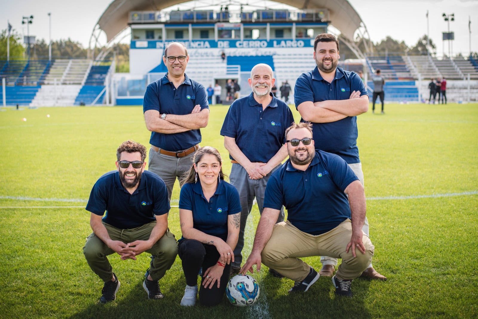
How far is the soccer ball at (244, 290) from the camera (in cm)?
340.0
